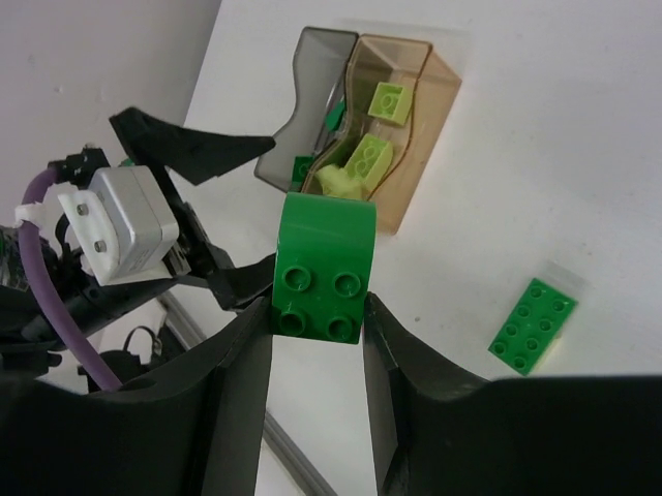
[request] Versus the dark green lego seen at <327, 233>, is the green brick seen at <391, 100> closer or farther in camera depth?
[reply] farther
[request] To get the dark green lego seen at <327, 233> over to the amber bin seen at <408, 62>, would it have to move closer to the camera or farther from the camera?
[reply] farther
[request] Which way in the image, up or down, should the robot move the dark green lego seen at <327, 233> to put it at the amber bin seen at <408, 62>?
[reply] up
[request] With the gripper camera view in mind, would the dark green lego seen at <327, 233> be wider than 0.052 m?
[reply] no
